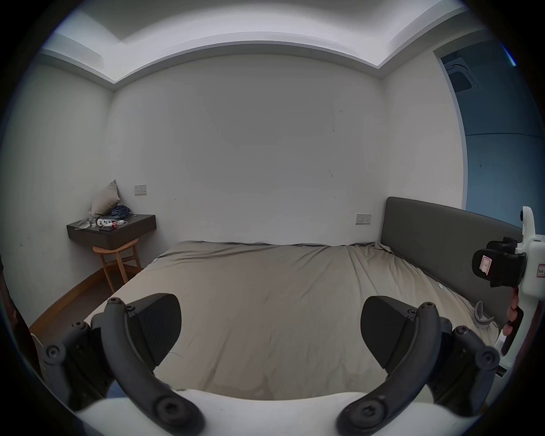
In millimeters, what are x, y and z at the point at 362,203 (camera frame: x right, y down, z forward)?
(848, -145, 1363)

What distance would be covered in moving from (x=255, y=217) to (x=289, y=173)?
1.512 feet

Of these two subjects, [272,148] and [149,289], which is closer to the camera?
[149,289]

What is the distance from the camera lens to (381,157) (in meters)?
1.277

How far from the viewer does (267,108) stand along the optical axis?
45.38 inches

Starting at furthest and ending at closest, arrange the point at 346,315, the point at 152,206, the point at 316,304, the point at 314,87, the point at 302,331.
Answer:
the point at 152,206, the point at 314,87, the point at 316,304, the point at 346,315, the point at 302,331

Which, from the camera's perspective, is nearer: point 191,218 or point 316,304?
point 316,304

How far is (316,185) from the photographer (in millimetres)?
1310

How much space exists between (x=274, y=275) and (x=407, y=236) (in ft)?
3.723

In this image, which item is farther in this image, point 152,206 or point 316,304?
point 152,206

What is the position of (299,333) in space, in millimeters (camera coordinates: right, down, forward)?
(99, 427, 496)

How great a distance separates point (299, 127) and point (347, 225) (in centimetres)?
97.4

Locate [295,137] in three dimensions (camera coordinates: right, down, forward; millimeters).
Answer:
(187, -667, 1219)

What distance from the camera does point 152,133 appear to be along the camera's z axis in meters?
1.118

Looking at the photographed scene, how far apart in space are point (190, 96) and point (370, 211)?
6.654ft

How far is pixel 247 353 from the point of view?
402 mm

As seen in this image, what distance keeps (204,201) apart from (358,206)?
4.524 feet

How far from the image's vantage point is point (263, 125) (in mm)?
1184

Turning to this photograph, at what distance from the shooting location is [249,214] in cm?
133.5

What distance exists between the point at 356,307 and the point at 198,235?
1.319m

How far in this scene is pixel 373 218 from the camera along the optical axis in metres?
1.402

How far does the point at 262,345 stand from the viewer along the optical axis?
439 millimetres

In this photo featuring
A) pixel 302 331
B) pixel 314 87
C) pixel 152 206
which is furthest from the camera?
pixel 152 206
